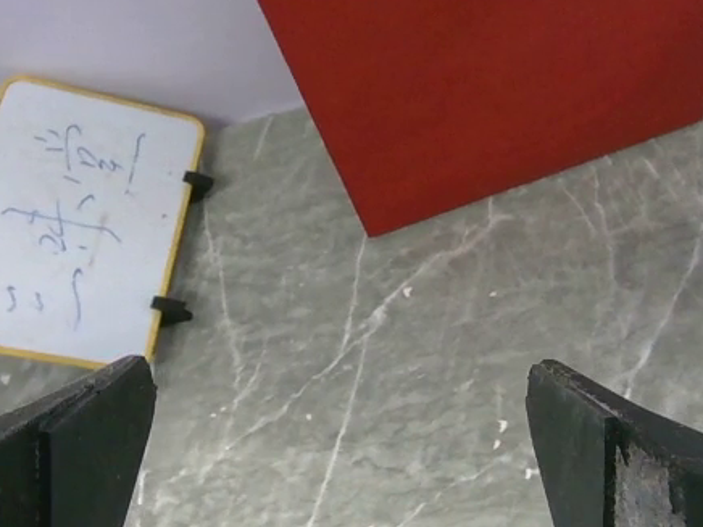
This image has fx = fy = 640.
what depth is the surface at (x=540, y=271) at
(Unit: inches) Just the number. 21.4
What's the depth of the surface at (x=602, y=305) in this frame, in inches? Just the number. 20.2
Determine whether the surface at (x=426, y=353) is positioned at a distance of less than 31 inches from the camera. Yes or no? yes
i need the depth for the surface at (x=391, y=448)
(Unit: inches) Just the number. 20.1
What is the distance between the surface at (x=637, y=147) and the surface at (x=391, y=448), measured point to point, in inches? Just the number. 13.7
